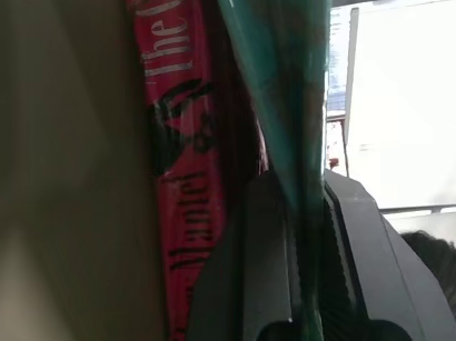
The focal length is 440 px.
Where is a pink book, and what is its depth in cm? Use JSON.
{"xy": [177, 103], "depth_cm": 9.9}
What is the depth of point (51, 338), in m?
0.079
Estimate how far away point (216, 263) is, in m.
0.068
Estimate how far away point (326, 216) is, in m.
0.076
